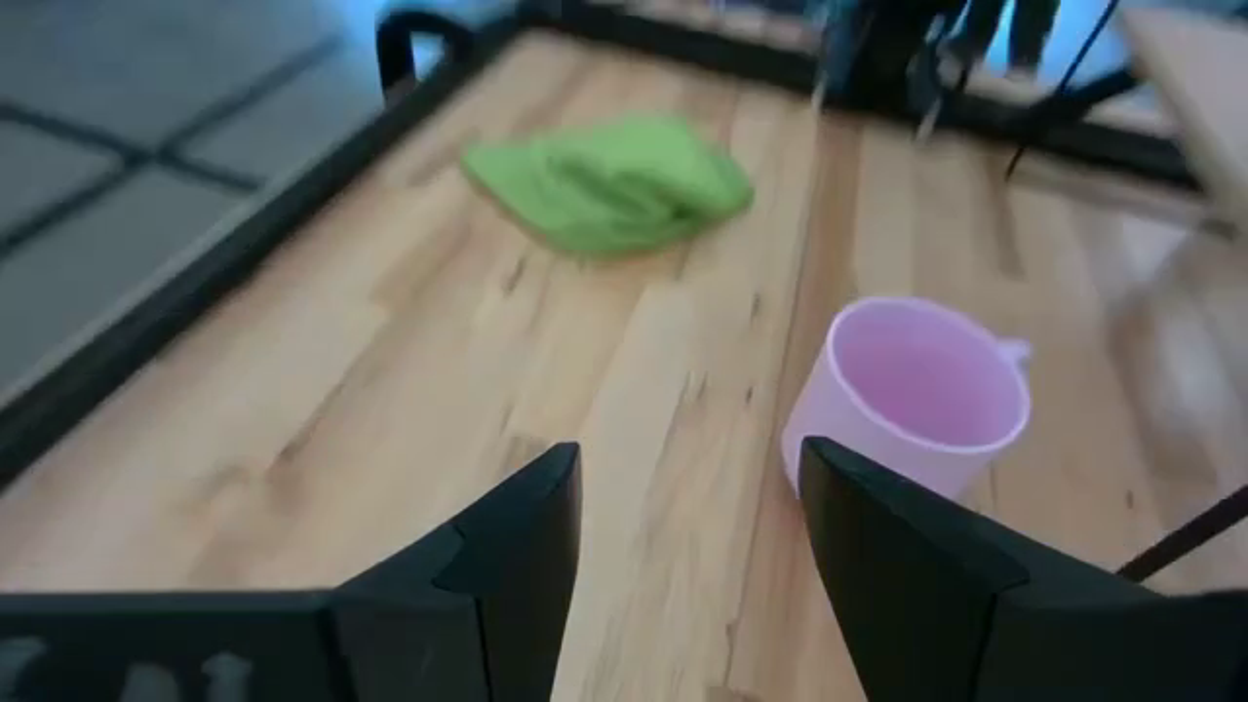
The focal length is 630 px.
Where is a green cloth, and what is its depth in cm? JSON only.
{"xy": [617, 186], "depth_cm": 41.0}
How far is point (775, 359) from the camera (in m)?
0.385
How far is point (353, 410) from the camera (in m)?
0.328
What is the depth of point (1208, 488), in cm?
35.7
